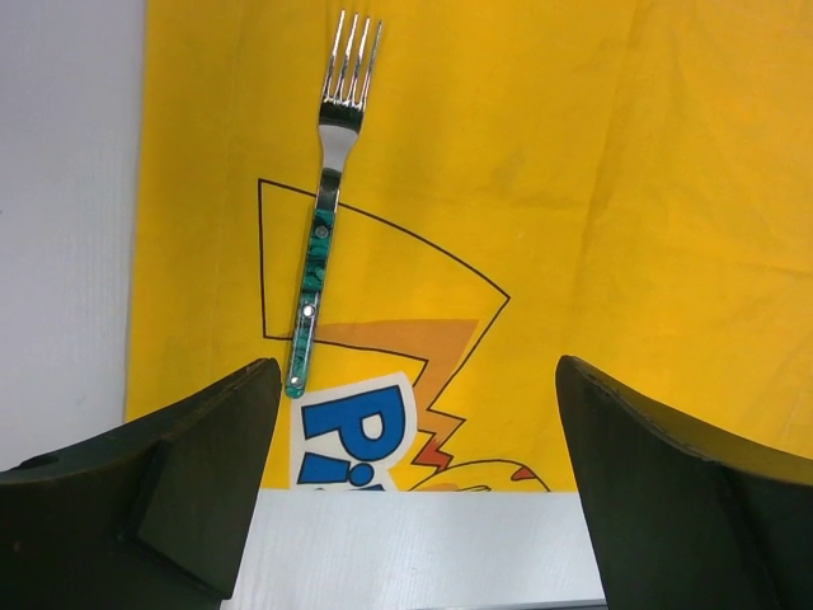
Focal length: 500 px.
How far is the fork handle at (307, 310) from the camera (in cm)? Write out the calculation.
Physical size ≈ 13.5 cm
Edge pixels: (293, 397), (331, 171)
Apparent size = √((331 − 293)² + (397 − 171)²) = 229 px
Depth = focal length × physical size ÷ apparent size = 500 × 13.5 ÷ 229 = 29.5 cm
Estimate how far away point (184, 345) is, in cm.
28.3
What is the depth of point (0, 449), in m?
0.276
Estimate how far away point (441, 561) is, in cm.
37.2
